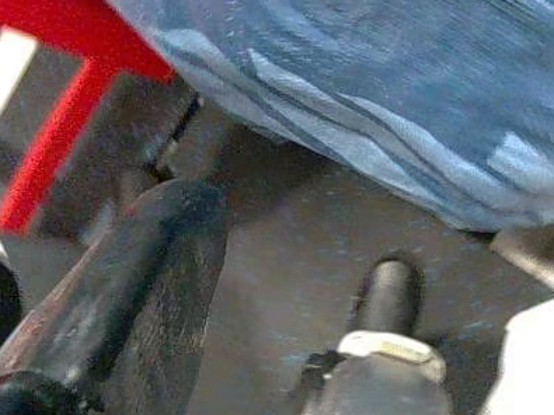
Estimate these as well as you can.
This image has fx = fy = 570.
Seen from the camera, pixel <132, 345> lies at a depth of 64 mm.
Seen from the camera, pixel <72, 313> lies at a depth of 64 mm.
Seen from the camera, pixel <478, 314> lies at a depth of 635 mm.
